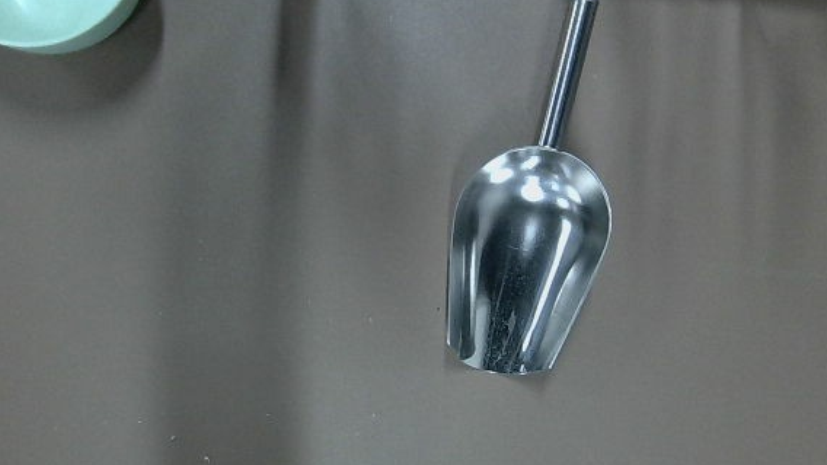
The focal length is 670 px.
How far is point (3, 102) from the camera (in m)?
0.453
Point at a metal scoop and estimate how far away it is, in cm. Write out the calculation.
Position in the image: (532, 222)
Edges: (487, 163), (609, 211)
Span in the image = sqrt((609 - 487)^2 + (211 - 163)^2) = 131 px
Real span ≈ 8.2 cm
Depth = focal length * real span / span in the image = 670 * 8.2 / 131 = 41.9 cm
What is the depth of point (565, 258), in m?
0.433
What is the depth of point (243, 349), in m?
0.452
